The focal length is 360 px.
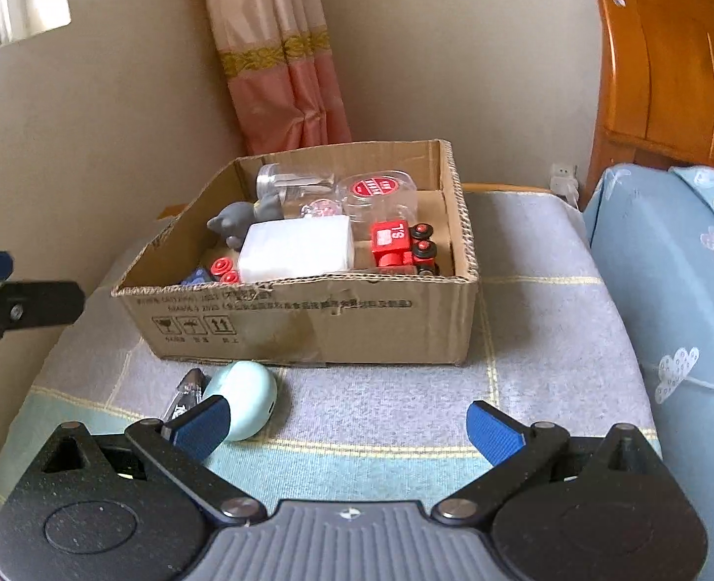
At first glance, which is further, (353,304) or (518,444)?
(353,304)

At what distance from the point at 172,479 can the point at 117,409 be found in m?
0.25

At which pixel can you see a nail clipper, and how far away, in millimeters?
(184, 392), 238 millimeters

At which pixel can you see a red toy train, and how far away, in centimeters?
[402,246], 27.2 centimeters

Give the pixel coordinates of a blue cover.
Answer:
(682, 298)

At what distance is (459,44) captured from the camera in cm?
79.6

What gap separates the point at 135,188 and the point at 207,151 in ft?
0.76

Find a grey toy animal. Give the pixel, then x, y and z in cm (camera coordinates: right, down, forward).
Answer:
[236,221], at (-11.1, -6.5, 32.4)

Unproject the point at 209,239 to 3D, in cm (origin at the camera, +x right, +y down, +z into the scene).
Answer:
(-15.2, -5.4, 35.9)

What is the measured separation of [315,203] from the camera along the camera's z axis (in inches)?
12.67

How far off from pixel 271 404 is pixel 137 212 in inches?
18.35

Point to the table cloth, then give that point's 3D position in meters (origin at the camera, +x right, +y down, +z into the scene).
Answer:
[535,371], at (0.125, 0.055, 0.230)

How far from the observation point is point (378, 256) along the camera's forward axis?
0.28 meters

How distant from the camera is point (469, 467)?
188 mm

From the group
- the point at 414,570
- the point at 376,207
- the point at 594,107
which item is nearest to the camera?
the point at 414,570

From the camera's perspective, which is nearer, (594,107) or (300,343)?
(300,343)

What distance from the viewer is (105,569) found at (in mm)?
31

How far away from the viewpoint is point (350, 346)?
0.23 meters

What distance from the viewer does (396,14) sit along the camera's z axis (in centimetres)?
77.0

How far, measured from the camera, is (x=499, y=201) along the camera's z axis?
0.40 meters

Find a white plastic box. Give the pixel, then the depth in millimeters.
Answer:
(295, 248), 268 millimeters

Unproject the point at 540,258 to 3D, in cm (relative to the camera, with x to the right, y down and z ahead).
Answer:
(17.3, -3.2, 31.7)

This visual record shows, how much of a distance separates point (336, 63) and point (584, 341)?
3.157 feet
